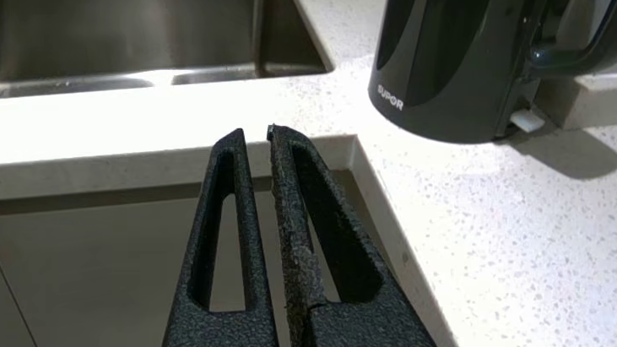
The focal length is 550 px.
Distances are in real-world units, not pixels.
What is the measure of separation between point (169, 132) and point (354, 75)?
19.2 centimetres

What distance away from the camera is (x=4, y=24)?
774mm

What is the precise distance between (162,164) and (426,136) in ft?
0.719

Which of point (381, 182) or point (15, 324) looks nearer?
point (381, 182)

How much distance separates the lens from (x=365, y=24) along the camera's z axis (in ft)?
2.017

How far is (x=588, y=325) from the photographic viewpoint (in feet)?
1.165

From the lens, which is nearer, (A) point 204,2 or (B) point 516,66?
(B) point 516,66

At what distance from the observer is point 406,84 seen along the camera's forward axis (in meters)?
0.458

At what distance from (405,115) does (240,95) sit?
0.474 ft

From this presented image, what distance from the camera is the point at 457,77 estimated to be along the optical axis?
1.419ft

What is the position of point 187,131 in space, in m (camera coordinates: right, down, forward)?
(-0.102, -0.035, 0.449)

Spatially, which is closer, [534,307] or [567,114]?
[534,307]

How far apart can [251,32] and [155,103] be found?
1.379ft

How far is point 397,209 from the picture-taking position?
407mm

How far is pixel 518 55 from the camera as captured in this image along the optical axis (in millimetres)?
419

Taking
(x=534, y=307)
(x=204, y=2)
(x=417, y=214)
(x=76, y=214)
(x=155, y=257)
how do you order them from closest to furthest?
(x=534, y=307) < (x=417, y=214) < (x=76, y=214) < (x=155, y=257) < (x=204, y=2)

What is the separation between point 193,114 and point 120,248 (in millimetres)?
153

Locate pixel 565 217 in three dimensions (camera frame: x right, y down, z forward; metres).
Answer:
(0.179, 0.031, 0.420)

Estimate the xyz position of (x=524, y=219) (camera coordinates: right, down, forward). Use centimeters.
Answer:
(15.0, 3.2, 41.5)

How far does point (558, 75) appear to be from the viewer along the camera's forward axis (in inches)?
16.08

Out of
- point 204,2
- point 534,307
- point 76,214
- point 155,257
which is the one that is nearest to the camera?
point 534,307

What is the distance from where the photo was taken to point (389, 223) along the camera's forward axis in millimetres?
411

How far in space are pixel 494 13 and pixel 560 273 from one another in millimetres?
180
